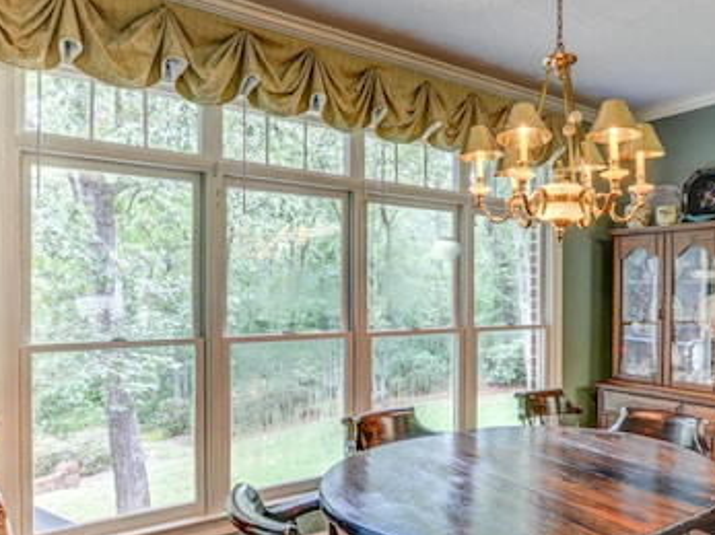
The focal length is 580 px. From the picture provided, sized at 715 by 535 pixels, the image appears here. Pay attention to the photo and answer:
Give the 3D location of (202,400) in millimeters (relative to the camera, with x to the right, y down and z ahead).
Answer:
(-697, 629, 2813)

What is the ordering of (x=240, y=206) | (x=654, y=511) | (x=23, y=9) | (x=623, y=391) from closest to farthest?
(x=654, y=511)
(x=23, y=9)
(x=240, y=206)
(x=623, y=391)

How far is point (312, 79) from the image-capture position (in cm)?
295

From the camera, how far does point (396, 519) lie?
1.54 m

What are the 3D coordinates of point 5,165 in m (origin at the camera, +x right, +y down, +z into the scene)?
(-1.30, -0.37, 2.47)

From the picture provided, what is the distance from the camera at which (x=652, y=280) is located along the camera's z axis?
3.58 meters

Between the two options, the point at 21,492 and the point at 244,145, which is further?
the point at 244,145

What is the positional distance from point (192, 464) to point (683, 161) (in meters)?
3.54

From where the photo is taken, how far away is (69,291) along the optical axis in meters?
2.60

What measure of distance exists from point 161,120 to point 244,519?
6.32 feet

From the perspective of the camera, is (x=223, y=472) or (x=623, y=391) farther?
(x=623, y=391)

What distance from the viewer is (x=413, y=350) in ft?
11.1

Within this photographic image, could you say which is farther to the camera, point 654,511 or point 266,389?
point 266,389

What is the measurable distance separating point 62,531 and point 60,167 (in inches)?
58.4

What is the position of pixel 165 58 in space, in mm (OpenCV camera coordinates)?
(-774, -866, 2649)

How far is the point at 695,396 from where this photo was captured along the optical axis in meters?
3.15

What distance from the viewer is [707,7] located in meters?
2.51

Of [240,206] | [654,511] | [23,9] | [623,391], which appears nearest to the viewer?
[654,511]

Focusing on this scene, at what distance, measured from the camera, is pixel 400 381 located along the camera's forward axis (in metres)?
3.34

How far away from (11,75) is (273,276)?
1.28 meters

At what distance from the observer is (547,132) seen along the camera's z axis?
6.02ft

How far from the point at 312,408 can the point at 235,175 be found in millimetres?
1230

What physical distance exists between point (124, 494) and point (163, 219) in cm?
123
